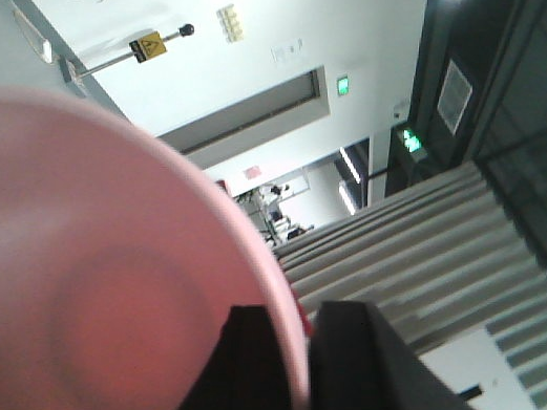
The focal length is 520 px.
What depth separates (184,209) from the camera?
13.3 cm

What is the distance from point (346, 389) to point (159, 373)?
88mm

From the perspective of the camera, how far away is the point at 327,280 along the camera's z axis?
391.1 cm

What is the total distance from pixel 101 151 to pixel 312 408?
76mm

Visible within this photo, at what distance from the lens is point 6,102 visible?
0.350ft

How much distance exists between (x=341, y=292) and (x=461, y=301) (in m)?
0.85

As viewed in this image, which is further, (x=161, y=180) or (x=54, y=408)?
(x=54, y=408)

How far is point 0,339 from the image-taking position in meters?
0.16

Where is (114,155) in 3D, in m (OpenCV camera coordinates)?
(-0.038, -0.012, 0.126)

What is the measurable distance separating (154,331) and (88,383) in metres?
0.03

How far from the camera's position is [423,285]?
3765mm

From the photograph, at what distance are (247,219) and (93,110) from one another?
0.04 meters

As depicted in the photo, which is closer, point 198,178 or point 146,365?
point 198,178

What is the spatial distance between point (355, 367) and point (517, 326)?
3788 mm

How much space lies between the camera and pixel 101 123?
10.8 cm

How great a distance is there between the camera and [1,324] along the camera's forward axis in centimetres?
15.8

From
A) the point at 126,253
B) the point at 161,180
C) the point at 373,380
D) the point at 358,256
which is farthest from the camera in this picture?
the point at 358,256

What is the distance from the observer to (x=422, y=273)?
3.80m

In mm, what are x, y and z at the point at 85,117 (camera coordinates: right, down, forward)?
(-39, -18, 108)

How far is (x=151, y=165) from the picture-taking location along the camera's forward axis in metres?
0.12

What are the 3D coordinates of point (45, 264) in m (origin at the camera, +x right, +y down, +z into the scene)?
(-0.067, 0.018, 0.156)

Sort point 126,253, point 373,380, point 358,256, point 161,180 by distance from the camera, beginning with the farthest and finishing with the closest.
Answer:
point 358,256, point 126,253, point 161,180, point 373,380
